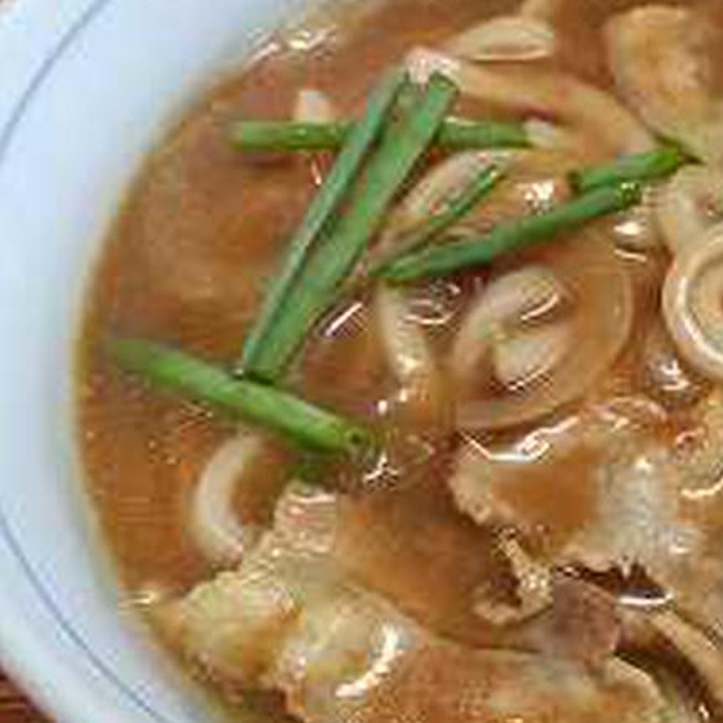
What depth would a depth sensor at the camera report for the green vegetable piece at pixel (x=316, y=225) in meters?
0.439 metres

what is distance of the cooked meat slice at pixel (x=401, y=670) to the camera
Use meters.
0.395 metres

Tell me how long the green vegetable piece at pixel (x=316, y=225) is, end to end. Use meters.
0.051 metres

